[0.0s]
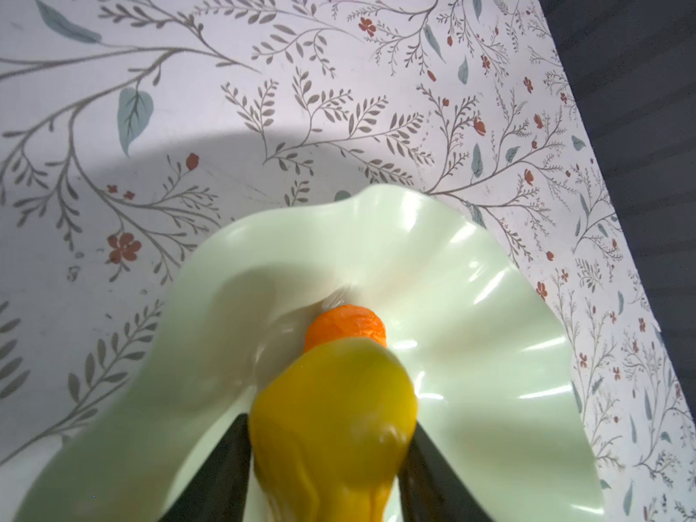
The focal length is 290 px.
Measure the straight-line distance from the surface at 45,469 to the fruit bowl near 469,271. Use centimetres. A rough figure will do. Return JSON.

{"answer_cm": 19}

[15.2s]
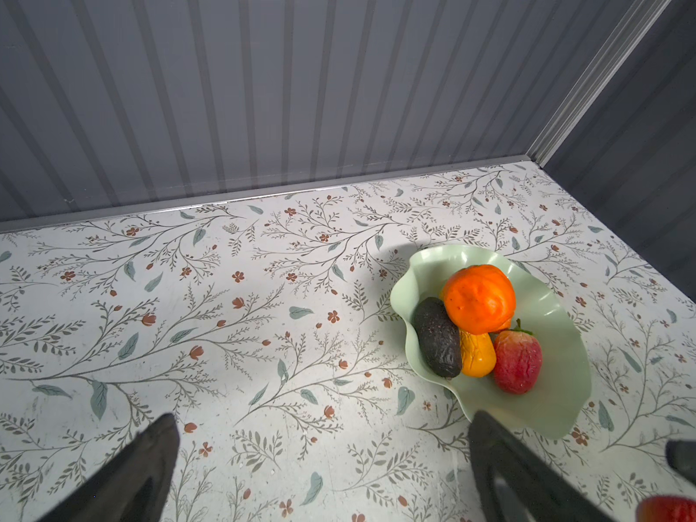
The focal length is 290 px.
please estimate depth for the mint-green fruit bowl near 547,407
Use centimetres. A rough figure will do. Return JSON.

{"answer_cm": 33}

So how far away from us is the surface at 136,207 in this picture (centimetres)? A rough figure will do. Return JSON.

{"answer_cm": 44}

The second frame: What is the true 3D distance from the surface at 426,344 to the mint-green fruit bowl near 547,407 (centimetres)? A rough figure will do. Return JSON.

{"answer_cm": 13}

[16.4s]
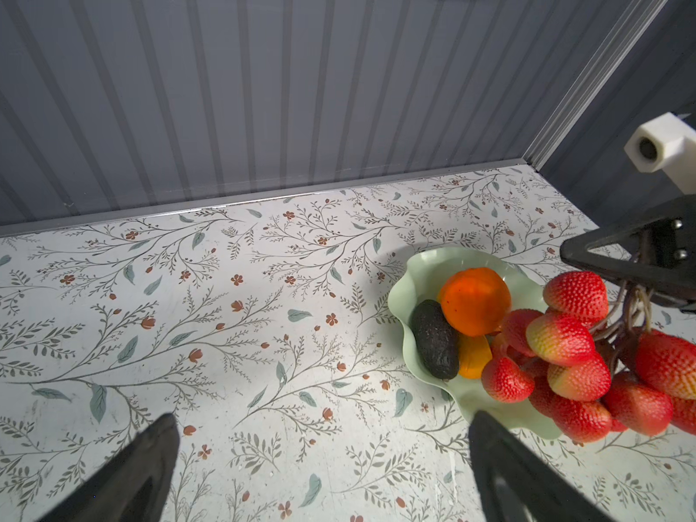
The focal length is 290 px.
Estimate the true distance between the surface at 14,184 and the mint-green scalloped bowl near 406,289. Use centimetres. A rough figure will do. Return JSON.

{"answer_cm": 55}

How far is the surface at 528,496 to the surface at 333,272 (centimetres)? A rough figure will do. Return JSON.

{"answer_cm": 38}

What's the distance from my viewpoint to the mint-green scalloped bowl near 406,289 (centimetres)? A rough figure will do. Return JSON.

{"answer_cm": 38}

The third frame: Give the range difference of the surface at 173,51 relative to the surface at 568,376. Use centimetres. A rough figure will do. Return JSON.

{"answer_cm": 12}

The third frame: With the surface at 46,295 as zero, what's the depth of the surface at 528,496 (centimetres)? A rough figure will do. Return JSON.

{"answer_cm": -26}

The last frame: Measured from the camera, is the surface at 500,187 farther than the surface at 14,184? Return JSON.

{"answer": true}

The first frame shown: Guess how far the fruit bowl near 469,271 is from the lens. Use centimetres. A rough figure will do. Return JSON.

{"answer_cm": 15}

